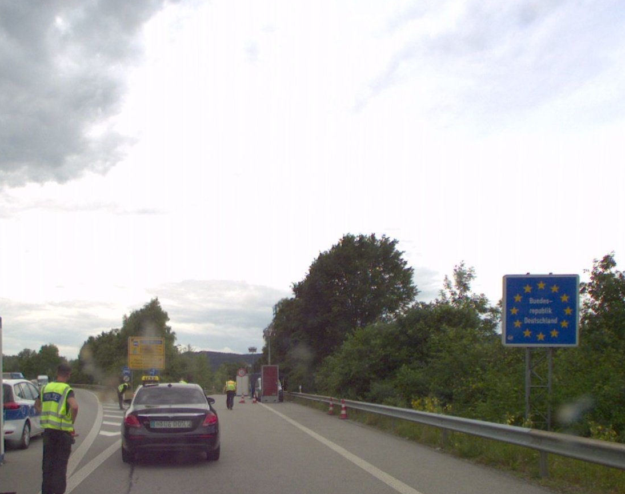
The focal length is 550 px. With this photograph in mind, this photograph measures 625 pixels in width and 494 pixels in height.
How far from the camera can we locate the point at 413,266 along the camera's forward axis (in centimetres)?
4521

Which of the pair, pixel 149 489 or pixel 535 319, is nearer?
pixel 149 489

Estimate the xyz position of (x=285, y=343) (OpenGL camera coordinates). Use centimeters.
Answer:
(-302, -998, -5931)

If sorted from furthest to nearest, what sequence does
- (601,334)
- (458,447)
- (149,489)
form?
(601,334) > (458,447) > (149,489)

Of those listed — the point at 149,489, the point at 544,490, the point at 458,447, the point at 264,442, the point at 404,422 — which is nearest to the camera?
the point at 149,489

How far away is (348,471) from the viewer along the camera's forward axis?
8778mm

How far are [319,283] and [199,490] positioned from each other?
34.4m

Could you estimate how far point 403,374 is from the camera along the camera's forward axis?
20190mm

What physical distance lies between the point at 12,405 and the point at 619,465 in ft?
35.4

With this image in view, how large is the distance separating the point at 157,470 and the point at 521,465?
6.04m

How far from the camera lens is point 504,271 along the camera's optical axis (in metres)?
13.5

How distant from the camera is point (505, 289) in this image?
13.0 metres

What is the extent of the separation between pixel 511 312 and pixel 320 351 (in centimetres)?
2972

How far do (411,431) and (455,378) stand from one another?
159 inches

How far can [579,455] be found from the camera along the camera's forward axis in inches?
309

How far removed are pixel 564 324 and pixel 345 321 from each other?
28.3 metres

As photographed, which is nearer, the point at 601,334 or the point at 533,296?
the point at 533,296

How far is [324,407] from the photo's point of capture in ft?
90.7

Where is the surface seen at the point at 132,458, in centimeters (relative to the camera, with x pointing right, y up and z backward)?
(-322, -368, -914)

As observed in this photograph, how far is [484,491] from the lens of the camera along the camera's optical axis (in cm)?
753

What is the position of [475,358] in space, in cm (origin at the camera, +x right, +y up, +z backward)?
(512, -366, -1925)

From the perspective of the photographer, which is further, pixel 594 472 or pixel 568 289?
pixel 568 289

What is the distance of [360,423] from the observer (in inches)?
767
